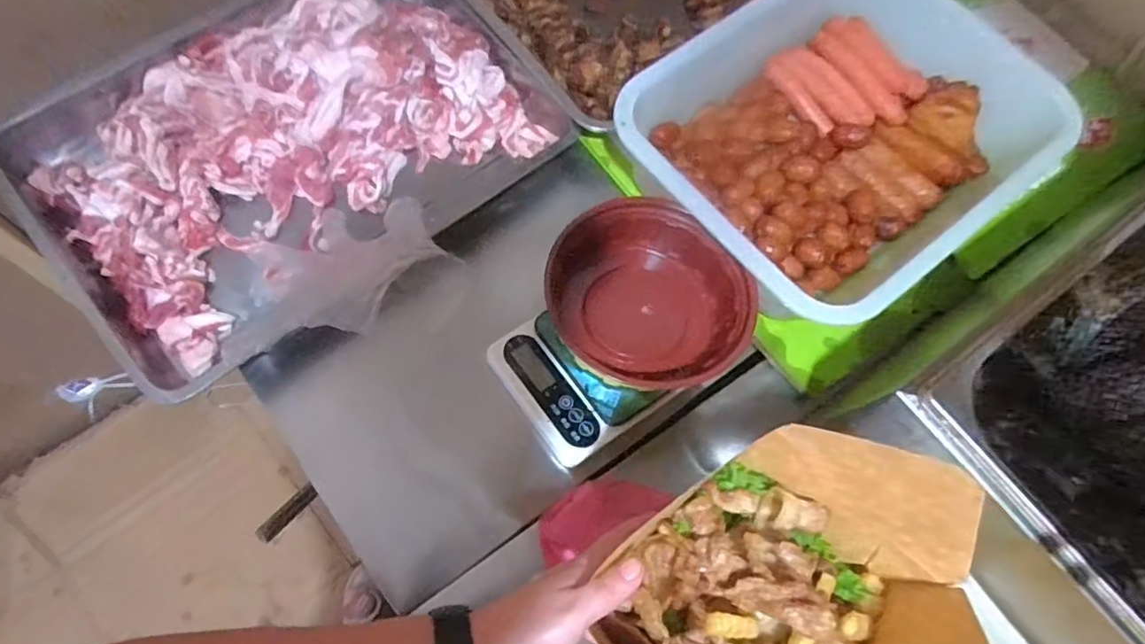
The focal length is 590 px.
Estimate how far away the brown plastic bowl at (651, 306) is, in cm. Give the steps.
Edges: (544, 294), (758, 294)
Real span ≈ 19.2 cm
Span in the image = 758 − 544 = 214 px
Distance = focal length × real span ÷ span in the image = 590 × 19.2 ÷ 214 = 52.9 cm
